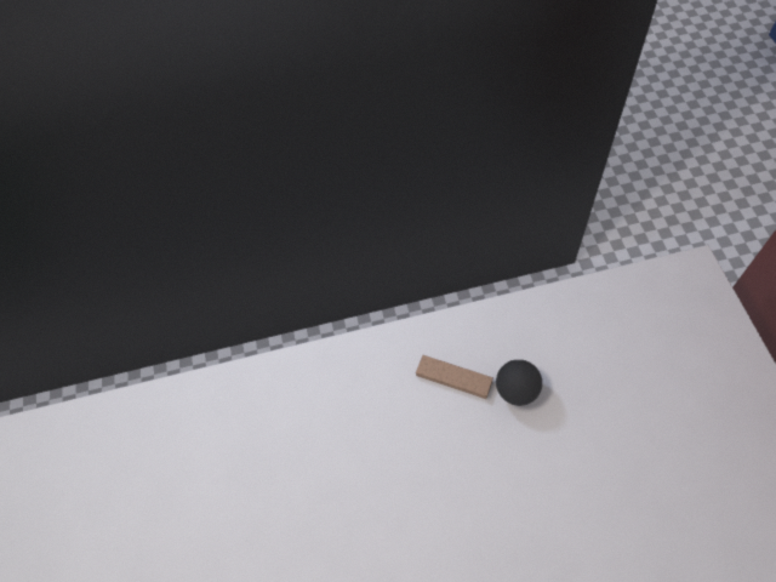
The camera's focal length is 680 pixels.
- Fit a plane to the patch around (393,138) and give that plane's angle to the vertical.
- roughly 0°
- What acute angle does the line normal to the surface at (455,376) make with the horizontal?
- roughly 90°
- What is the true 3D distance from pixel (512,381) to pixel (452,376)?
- roughly 10 centimeters
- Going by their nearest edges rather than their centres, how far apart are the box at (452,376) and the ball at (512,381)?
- roughly 1 centimeter
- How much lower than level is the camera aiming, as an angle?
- roughly 61°
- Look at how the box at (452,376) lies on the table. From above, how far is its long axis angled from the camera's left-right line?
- roughly 21°
